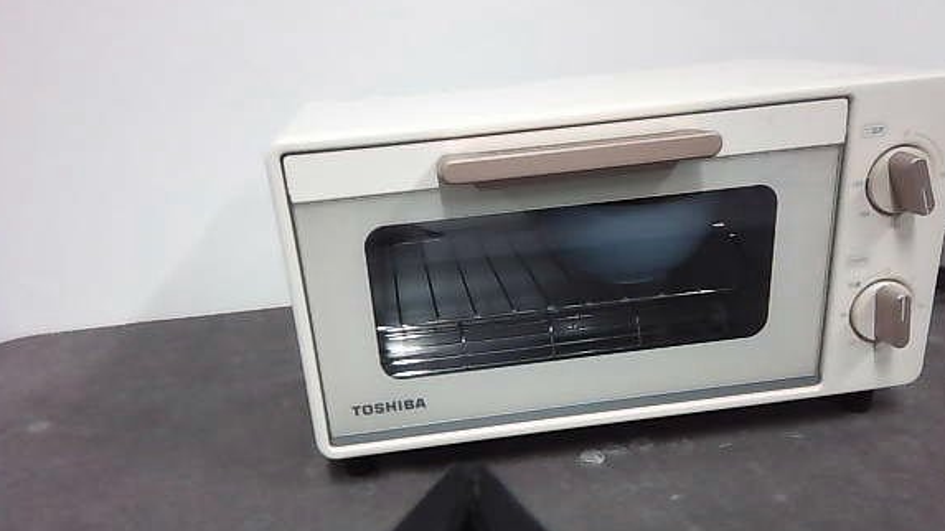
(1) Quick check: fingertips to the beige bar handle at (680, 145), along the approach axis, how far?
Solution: 26.2 cm
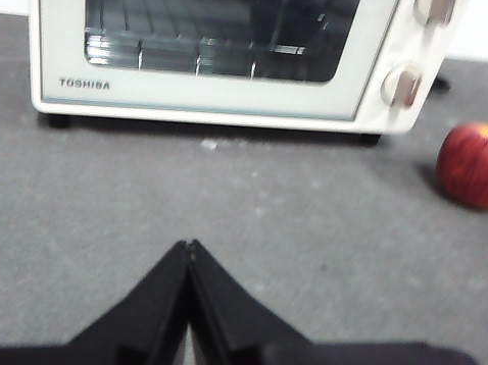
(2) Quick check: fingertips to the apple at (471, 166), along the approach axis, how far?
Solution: 26.8 cm
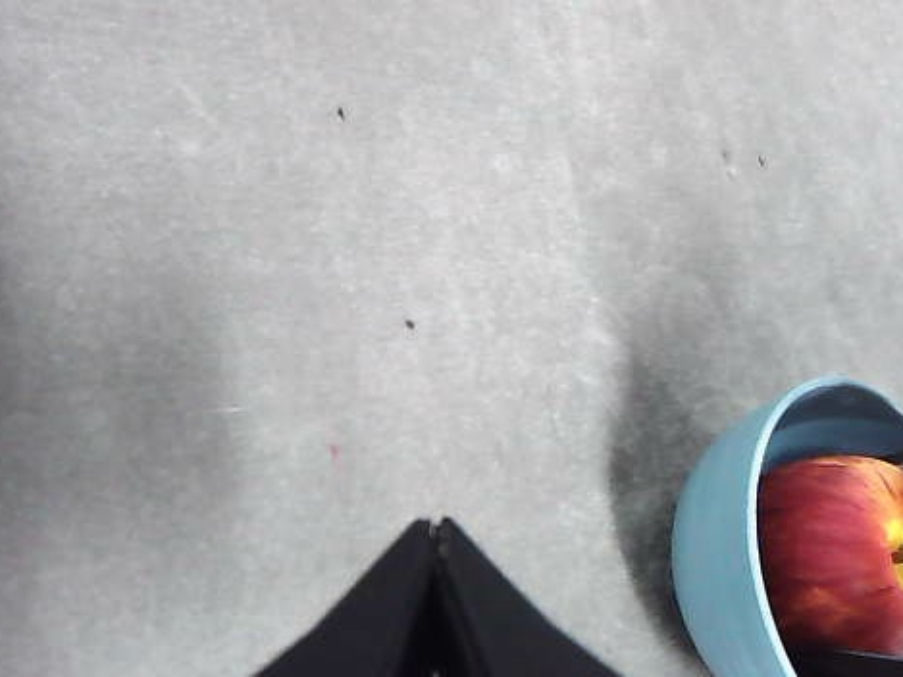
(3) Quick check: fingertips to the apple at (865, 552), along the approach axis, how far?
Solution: 11.6 cm
